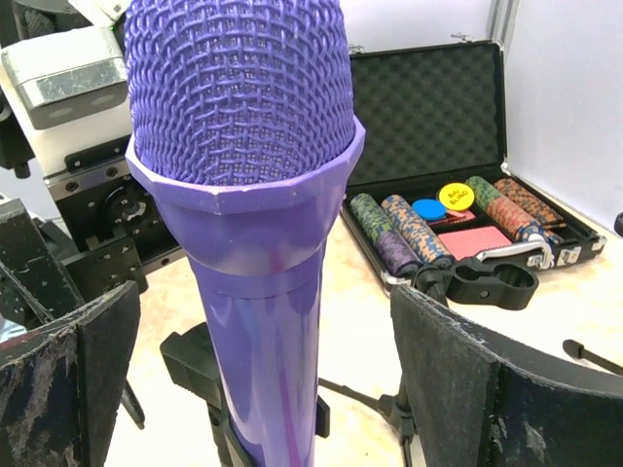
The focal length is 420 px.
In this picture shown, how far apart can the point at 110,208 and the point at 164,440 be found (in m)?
0.266

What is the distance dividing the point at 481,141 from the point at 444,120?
78mm

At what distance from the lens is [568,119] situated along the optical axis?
71.2 centimetres

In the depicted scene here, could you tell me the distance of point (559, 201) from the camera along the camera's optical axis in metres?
0.746

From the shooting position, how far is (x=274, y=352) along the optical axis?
0.396ft

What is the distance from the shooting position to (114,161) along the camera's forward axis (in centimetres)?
20.2

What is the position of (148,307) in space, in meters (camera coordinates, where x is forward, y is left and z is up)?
(0.530, 0.212, -0.097)

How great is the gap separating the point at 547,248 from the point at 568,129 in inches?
11.48

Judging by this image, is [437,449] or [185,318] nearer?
[437,449]

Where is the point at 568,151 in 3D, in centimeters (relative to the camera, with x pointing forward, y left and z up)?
(72.4, -42.0, 13.5)

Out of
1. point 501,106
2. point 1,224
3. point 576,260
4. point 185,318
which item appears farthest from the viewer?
point 501,106

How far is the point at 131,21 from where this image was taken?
0.075 meters

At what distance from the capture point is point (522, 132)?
809mm

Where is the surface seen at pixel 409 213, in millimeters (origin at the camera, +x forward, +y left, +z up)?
(613, -137, 28)

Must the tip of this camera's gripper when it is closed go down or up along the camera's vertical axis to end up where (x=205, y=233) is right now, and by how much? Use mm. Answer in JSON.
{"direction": "up", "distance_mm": 21}

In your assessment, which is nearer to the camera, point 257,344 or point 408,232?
point 257,344

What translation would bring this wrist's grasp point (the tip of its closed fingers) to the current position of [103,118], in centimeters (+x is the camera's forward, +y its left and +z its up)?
(3.7, 7.9, 7.4)

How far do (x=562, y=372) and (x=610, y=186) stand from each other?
0.722m

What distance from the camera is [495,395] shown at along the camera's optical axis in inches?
3.25

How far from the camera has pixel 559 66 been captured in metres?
0.706

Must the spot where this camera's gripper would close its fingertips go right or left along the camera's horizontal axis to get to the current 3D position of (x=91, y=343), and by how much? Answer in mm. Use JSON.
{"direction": "left", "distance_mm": 40}

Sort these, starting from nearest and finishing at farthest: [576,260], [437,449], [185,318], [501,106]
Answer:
[437,449] < [185,318] < [576,260] < [501,106]

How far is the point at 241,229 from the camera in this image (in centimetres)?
8.5

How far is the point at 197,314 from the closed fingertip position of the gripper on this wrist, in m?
0.400

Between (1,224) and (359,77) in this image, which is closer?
(1,224)

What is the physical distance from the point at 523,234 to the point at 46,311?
567mm

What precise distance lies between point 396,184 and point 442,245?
17.6 cm
